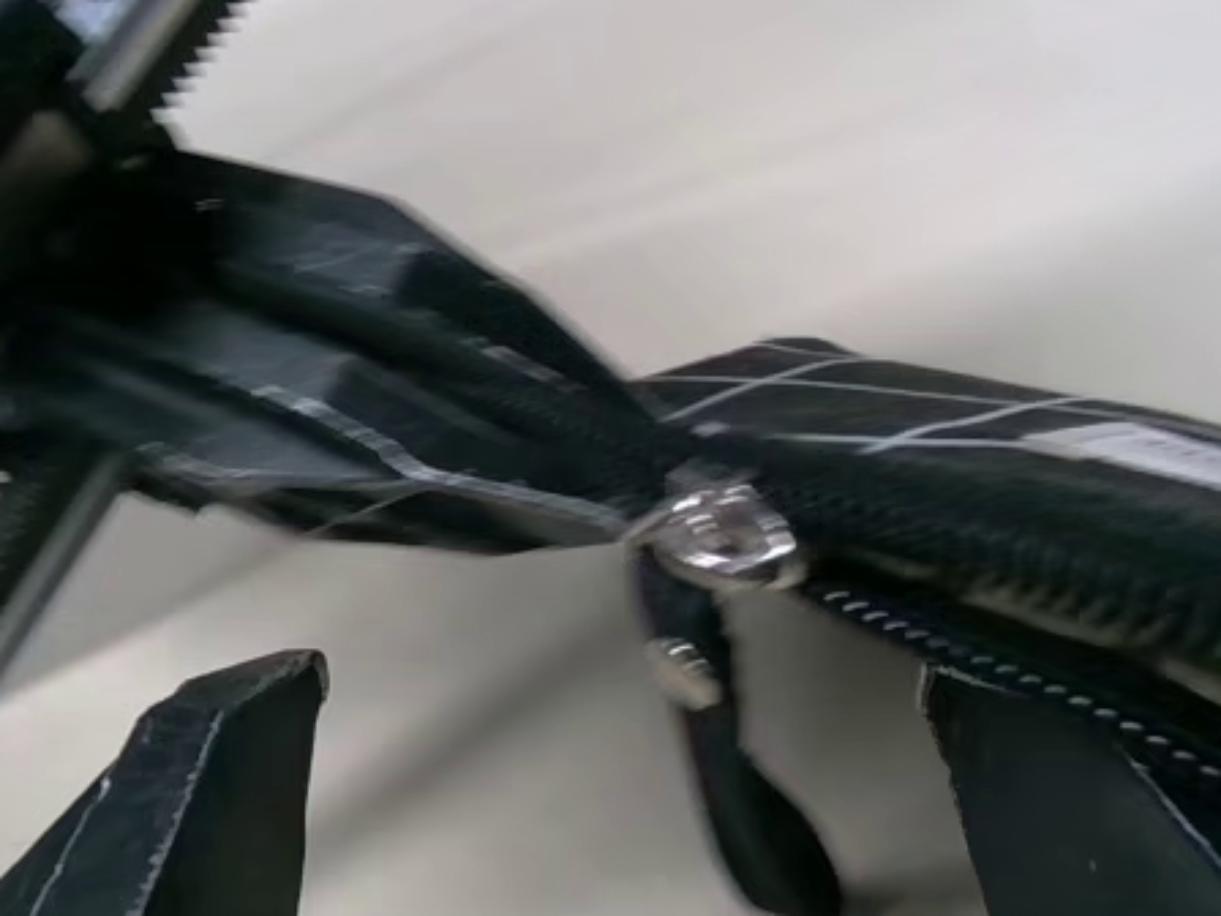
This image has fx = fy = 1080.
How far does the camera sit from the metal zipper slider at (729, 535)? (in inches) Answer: 3.5 in.
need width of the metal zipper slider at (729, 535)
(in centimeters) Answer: 1.2 cm.
